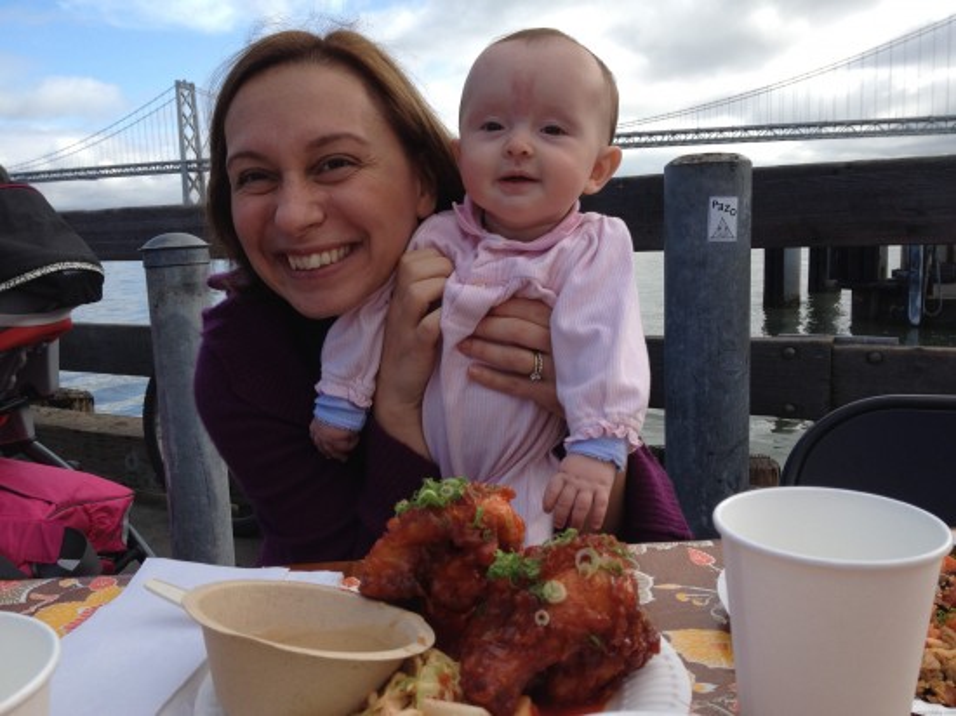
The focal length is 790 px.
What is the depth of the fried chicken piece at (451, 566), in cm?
35.1
